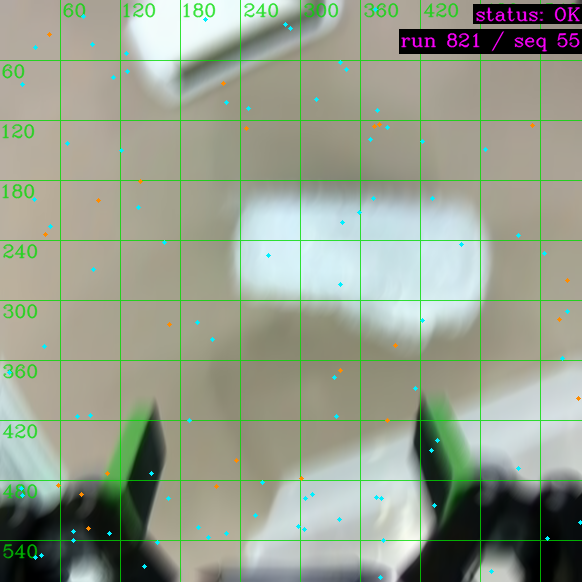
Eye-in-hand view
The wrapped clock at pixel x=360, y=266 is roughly 8 cm across.
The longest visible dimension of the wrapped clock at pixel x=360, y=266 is 15 cm.
